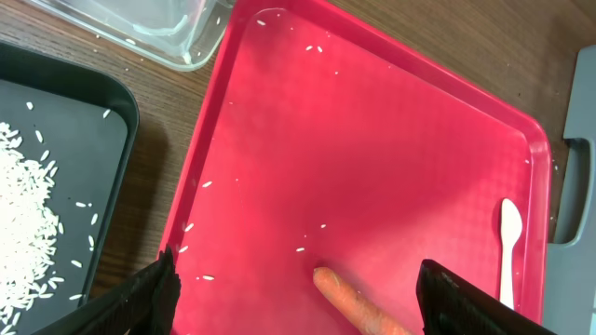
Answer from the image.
### To widen the gap between the carrot located at [369, 319] and the white spoon located at [512, 224] by nudging only the white spoon located at [512, 224], which side of the white spoon located at [512, 224] do you touch, left or right, in the camera's view?
left

### Counting pixel columns from the left edge, does the carrot located at [369, 319] sit in a lower-numbered column than the white spoon located at [512, 224]?
yes

